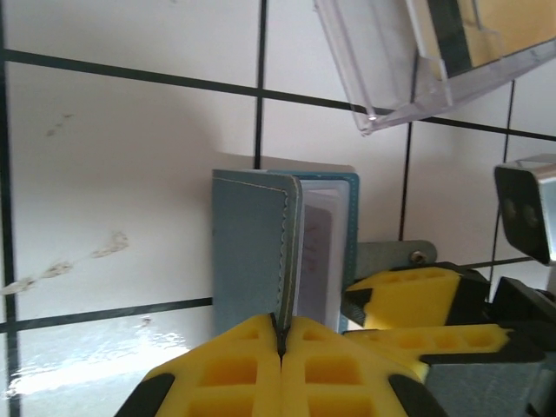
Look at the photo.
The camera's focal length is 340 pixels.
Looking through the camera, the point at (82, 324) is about 14 cm away.
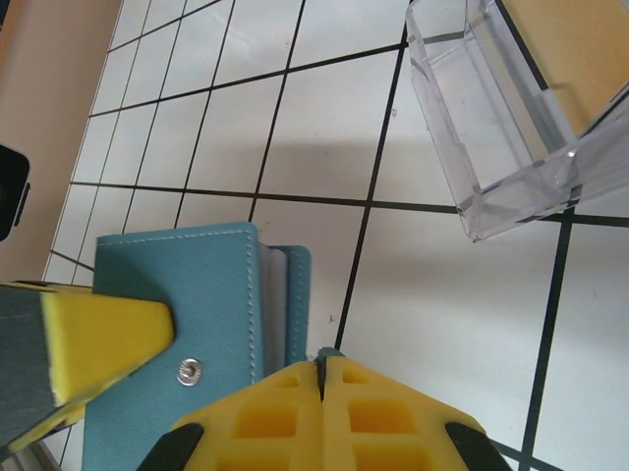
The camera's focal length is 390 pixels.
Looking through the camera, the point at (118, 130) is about 48 cm away.
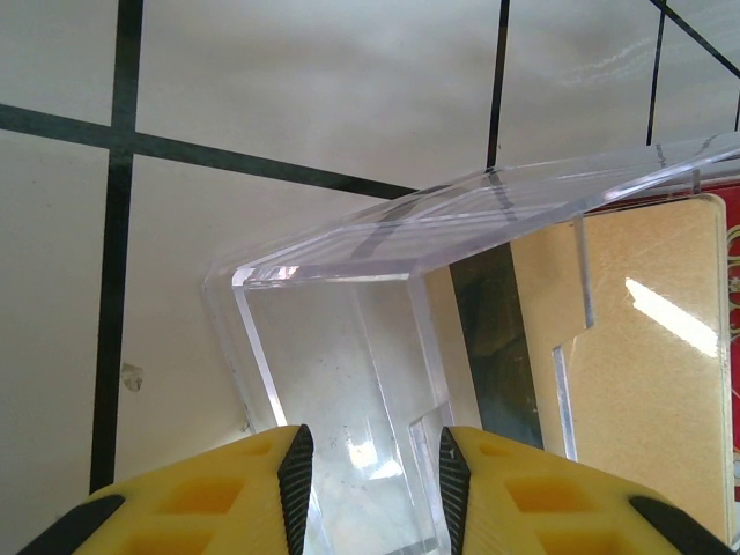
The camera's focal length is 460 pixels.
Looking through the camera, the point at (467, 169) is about 13 cm away.
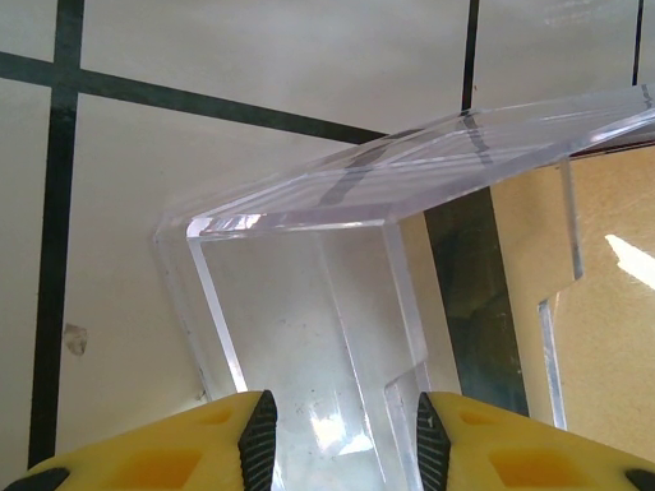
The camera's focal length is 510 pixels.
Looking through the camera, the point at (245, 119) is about 10 cm away.
